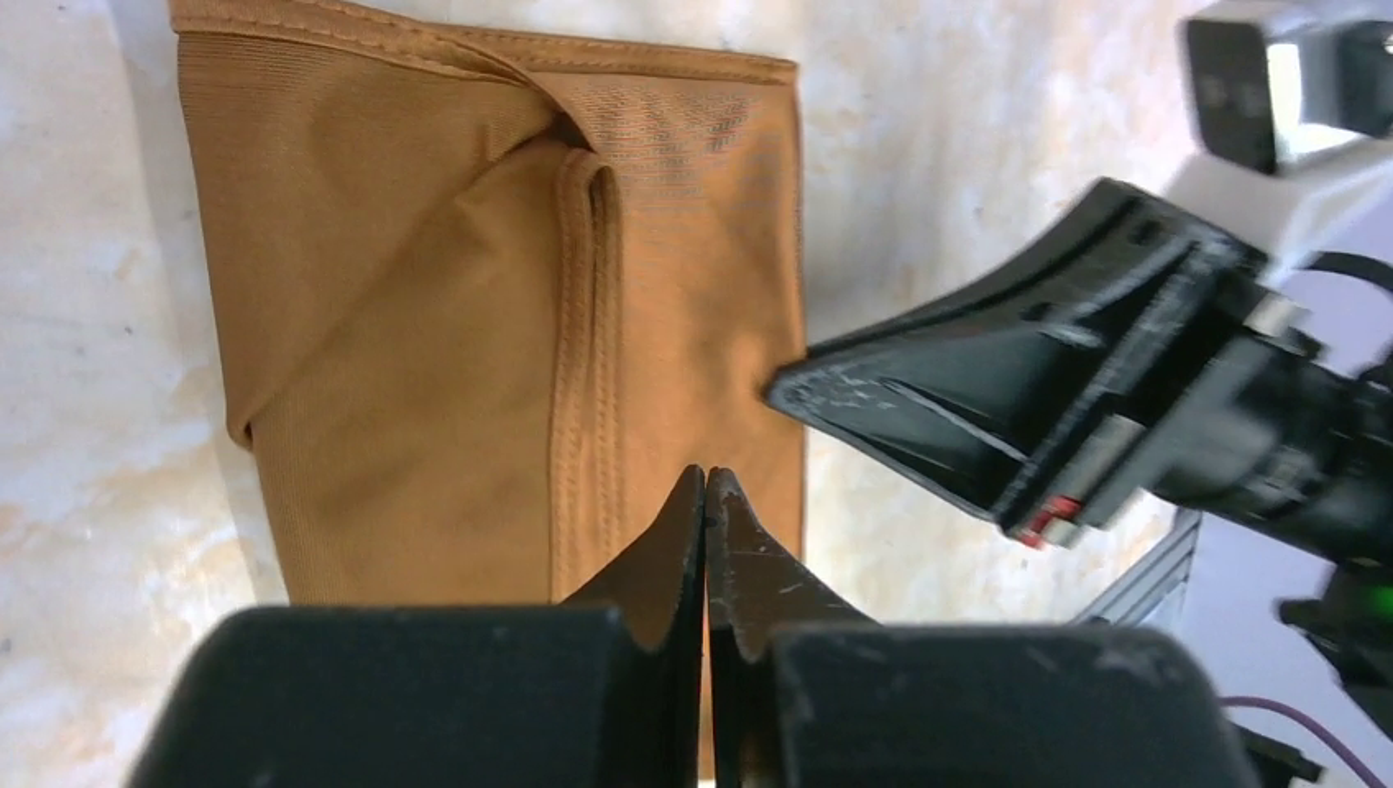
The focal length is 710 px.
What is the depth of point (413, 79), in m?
0.155
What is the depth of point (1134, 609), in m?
0.614
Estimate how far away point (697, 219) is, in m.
0.208
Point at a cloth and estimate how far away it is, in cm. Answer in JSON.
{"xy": [500, 201], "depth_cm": 17.2}
